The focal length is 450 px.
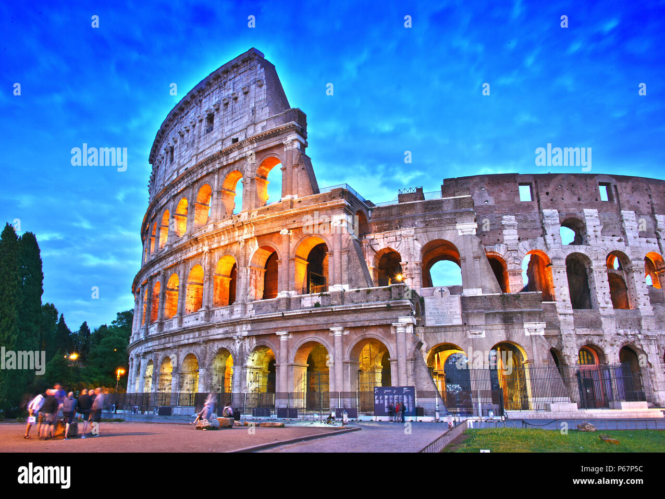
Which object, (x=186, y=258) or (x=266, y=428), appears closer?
(x=266, y=428)

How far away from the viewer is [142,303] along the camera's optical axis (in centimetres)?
3334

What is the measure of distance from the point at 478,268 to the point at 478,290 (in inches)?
42.9

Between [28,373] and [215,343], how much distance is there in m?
9.60

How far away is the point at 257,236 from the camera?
2454 cm

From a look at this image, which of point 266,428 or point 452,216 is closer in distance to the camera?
point 266,428

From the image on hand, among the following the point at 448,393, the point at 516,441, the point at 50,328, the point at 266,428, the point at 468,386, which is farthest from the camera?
the point at 50,328

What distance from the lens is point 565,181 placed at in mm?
27144

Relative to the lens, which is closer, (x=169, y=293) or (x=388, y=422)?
(x=388, y=422)

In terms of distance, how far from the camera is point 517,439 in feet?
34.7

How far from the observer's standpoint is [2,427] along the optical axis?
1555 centimetres

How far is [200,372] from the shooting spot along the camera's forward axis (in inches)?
972

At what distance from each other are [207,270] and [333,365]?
397 inches

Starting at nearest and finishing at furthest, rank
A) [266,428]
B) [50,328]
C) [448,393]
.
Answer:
[266,428]
[448,393]
[50,328]

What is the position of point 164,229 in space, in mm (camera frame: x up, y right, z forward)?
(1466, -12082, 32662)

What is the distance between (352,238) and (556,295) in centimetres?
1206

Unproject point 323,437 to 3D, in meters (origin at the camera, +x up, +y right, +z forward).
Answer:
(-4.66, -0.23, 11.26)

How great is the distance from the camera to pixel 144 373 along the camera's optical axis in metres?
30.0

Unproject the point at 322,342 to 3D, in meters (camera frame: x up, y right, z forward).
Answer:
(-4.36, -0.48, 21.20)

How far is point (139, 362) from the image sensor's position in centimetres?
3091

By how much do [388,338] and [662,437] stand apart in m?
10.3

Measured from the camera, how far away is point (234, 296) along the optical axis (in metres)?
28.3

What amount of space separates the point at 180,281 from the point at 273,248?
7.53 m
